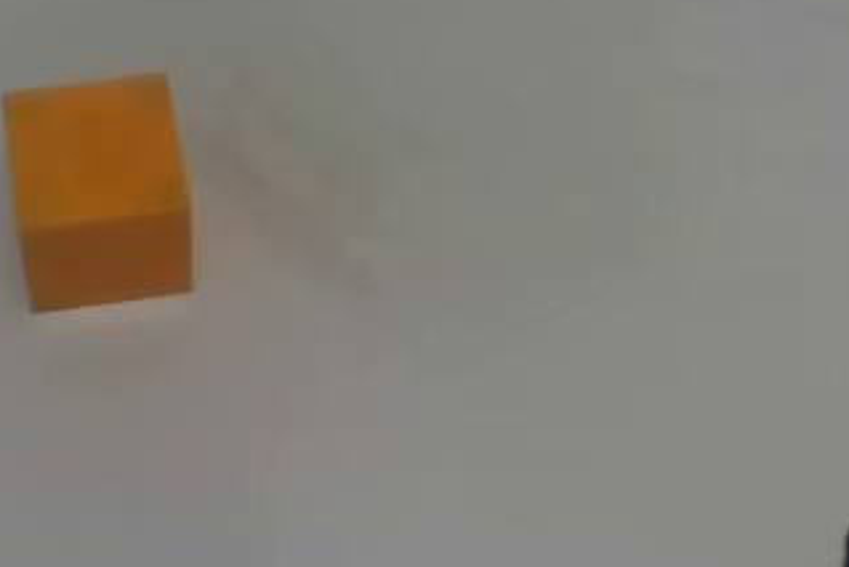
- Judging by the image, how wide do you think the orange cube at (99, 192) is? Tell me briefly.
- Best guess: 1.5 inches.
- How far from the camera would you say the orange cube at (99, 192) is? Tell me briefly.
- Roughly 14.2 inches from the viewpoint.
